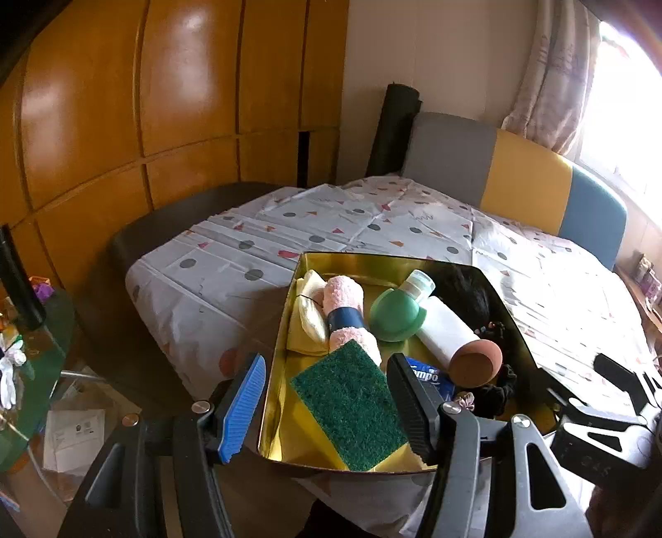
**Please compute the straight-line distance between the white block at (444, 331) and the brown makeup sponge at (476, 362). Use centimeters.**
6.9 cm

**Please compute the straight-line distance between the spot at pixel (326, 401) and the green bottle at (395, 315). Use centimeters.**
13.4 cm

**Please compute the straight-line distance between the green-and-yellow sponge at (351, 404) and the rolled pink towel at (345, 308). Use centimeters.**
11.4 cm

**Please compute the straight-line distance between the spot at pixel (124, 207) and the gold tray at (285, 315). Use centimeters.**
68.4 cm

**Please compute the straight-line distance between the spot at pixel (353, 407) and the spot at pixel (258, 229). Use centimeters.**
42.4 cm

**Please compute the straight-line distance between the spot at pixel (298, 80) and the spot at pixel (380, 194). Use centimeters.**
74.7 cm

